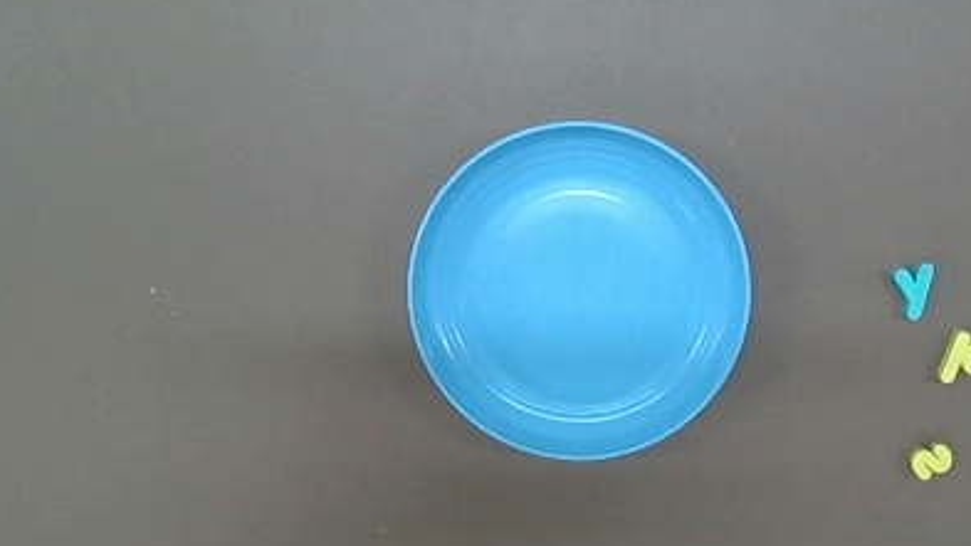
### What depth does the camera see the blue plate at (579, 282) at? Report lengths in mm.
568 millimeters.

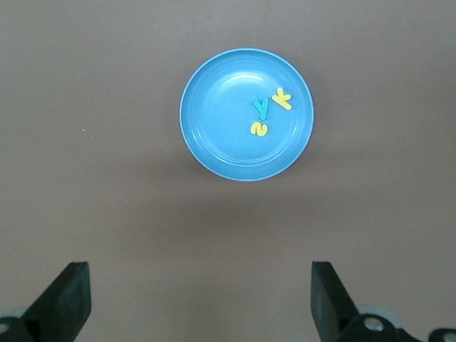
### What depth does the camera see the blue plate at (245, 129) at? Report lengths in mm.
573 millimeters.

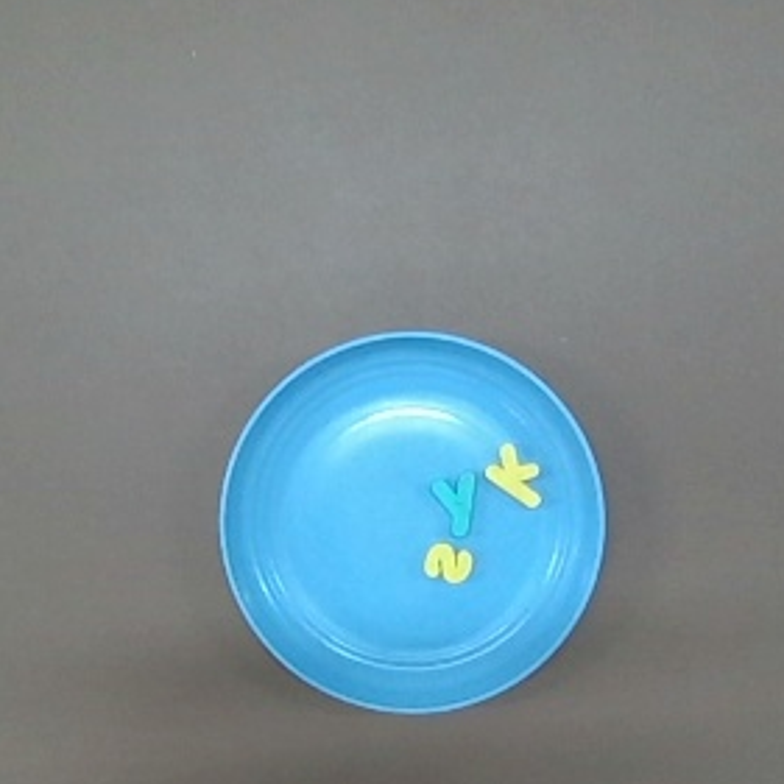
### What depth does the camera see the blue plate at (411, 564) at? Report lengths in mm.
575 millimeters.

